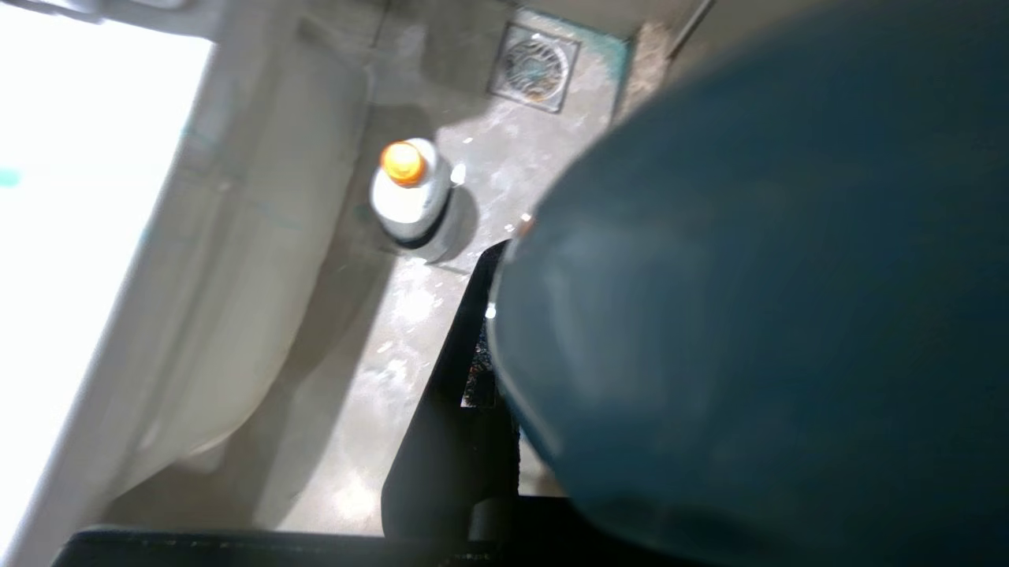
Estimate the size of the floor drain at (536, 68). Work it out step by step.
Real size ≈ 9.9 cm
Opposite edges: (497, 58), (569, 78)
Size in pixels = √((569 - 497)² + (78 - 58)²) = 75 px
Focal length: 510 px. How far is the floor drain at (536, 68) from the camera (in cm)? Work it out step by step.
Depth = focal length · real size / size in pixels = 510 · 9.9 / 75 = 67.3 cm
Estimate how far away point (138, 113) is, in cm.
22.7
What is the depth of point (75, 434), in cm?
22.7
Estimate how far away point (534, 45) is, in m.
0.660
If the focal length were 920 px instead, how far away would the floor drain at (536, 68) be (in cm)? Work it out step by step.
Depth = focal length · real size / size in pixels = 920 · 9.9 / 75 = 121.4 cm
